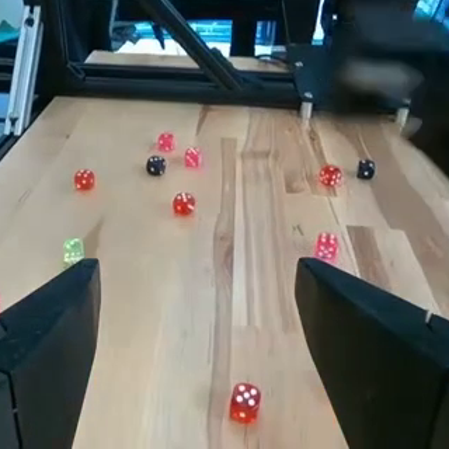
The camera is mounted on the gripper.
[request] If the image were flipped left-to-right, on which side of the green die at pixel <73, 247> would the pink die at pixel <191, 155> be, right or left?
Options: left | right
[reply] left
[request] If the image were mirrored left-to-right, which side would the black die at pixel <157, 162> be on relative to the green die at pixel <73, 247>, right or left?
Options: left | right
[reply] left
